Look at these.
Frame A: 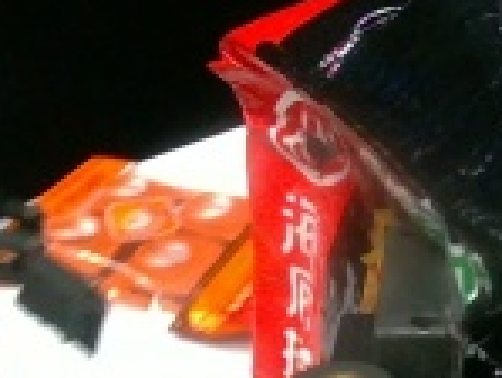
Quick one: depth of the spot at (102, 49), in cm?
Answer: 137.0 cm
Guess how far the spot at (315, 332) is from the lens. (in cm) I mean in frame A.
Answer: 15.6 cm
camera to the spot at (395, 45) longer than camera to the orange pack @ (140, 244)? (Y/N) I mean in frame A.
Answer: N
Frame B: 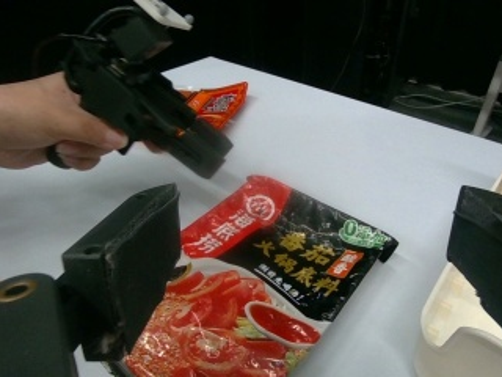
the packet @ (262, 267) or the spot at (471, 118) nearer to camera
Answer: the packet @ (262, 267)
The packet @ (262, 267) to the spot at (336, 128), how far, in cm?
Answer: 27.9 cm
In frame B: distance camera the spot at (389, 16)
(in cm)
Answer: 186.8 cm
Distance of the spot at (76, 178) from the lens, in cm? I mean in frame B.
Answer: 41.2 cm
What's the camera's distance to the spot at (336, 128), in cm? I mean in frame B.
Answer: 47.2 cm
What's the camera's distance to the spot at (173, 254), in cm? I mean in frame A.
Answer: 56.8 cm
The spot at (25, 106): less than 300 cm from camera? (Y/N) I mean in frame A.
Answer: Y
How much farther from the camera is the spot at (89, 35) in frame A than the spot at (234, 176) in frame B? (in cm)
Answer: 95.6 cm
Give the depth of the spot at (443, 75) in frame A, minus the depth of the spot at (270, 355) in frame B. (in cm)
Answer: -10.6 cm
